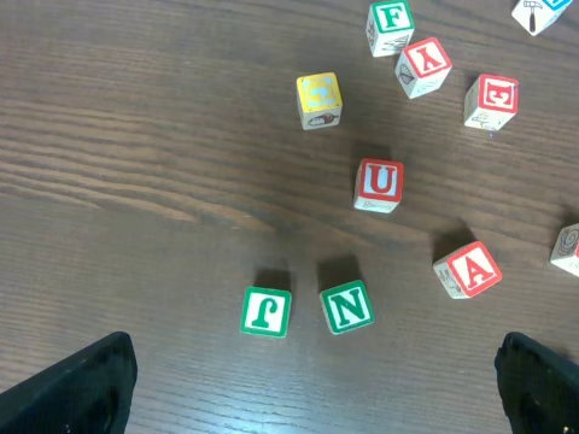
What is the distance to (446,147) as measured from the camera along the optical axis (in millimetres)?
312

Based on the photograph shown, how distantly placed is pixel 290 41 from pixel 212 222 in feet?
0.565

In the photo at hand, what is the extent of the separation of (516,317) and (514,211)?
3.21 inches

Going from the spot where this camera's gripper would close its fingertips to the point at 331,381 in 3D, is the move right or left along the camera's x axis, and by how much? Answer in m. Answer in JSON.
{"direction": "right", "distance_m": 0.025}

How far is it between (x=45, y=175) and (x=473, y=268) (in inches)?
12.99

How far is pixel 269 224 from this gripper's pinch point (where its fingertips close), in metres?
0.210

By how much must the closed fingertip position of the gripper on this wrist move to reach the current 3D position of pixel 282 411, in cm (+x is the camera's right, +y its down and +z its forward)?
(-0.9, 10.1, 17.5)

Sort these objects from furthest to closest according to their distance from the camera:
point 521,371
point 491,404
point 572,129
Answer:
1. point 572,129
2. point 491,404
3. point 521,371

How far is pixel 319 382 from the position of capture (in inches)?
10.77

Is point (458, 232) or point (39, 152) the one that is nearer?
point (458, 232)

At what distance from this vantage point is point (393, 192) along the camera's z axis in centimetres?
27.3

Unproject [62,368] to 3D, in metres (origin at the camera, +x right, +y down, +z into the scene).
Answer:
(-0.043, 0.029, 0.076)

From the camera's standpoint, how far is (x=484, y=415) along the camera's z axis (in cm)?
26.4

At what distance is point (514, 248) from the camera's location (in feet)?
0.953

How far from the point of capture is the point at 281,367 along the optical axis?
277 millimetres

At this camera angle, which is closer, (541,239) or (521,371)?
(521,371)

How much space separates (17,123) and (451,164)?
35.5 centimetres

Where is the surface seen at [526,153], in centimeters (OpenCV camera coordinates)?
(19.5, -5.2, 30.9)

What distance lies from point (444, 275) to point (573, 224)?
11.9cm

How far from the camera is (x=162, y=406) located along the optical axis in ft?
0.899

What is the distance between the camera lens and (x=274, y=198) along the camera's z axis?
12.10 inches

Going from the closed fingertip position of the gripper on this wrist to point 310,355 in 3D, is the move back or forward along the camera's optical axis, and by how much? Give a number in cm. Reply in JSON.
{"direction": "forward", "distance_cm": 18.3}

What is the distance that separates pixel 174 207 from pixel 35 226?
10.6 cm

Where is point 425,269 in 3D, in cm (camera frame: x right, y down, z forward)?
(10.3, 4.0, 29.0)

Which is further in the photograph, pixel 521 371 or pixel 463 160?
pixel 463 160

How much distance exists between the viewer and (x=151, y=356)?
0.282 meters

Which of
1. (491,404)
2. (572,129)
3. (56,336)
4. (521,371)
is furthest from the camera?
(572,129)
